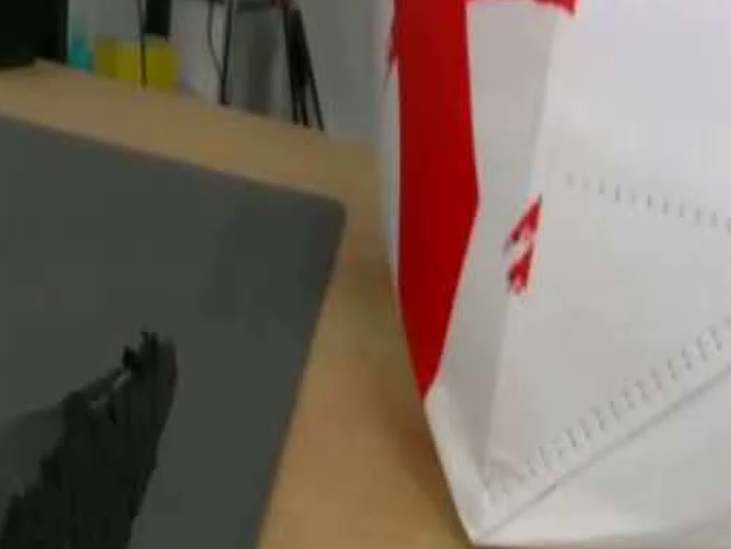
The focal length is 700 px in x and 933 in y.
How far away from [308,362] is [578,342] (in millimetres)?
146

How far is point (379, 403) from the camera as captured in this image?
1.002ft

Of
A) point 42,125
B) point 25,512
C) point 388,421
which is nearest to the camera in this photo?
point 25,512

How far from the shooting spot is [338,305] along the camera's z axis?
390 millimetres

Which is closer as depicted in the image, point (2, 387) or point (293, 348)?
point (2, 387)

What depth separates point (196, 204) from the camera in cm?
48.0

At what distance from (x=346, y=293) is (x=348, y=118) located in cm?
243.4

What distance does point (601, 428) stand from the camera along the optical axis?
0.22 metres

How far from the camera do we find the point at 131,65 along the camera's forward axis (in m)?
1.09

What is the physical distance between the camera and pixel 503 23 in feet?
0.72

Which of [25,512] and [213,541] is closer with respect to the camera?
[25,512]

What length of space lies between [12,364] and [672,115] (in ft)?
0.82

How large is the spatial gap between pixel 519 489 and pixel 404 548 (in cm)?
4.0

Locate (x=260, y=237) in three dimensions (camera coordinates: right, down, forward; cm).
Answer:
(-6.6, -1.7, 45.5)

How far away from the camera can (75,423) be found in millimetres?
96

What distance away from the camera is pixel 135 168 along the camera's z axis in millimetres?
513

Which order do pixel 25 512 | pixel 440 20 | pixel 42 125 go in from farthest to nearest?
pixel 42 125 > pixel 440 20 > pixel 25 512

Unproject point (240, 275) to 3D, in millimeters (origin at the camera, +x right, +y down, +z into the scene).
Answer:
(-69, 1, 397)

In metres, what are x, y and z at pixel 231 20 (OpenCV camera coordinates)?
(-0.352, -0.501, 1.939)

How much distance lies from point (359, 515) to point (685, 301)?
117 mm

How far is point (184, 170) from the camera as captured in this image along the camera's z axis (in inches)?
21.39

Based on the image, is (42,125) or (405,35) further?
(42,125)

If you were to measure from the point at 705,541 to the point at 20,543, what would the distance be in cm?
21.0
